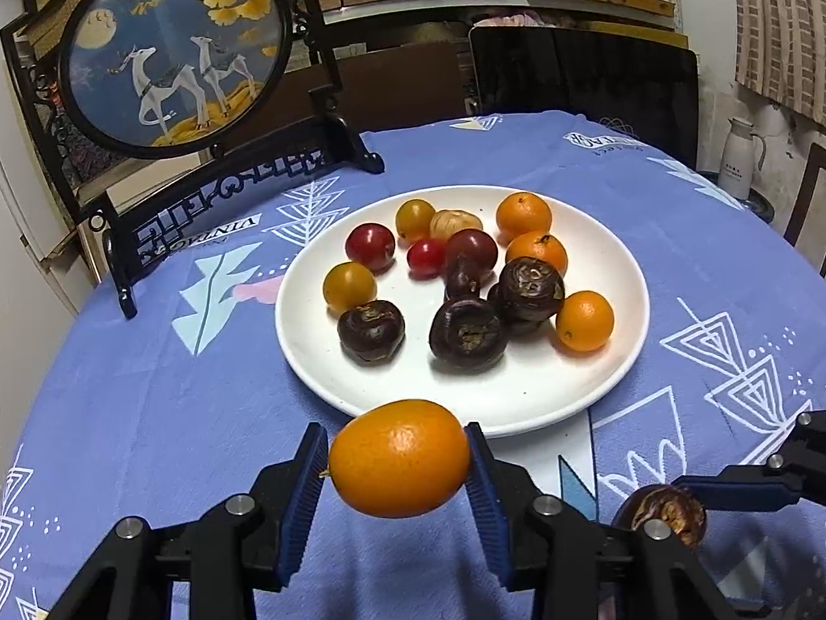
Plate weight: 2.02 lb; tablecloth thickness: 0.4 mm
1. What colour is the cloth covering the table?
The tablecloth is blue, with white and coloured patterns on it.
2. What width must the gripper clear to close on the orange kumquat at [400, 459]?
3.8 cm.
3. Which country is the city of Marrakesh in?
Marrakesh is in Morocco.
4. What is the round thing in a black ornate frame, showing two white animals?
It is a decorative picture of two white deer on a black stand.
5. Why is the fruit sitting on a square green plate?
The plate is actually round and white, not square and green.
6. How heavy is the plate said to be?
2.02 lb
